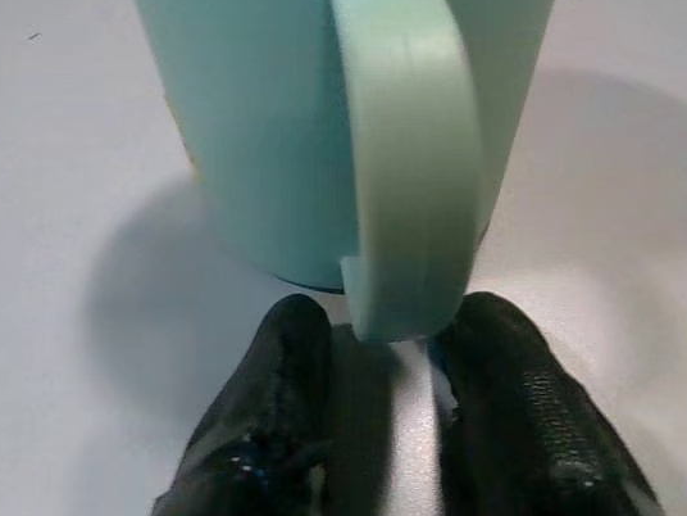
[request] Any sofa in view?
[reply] no
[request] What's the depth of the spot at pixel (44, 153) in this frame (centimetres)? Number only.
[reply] 15.3
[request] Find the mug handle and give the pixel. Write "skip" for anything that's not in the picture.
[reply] (403, 155)
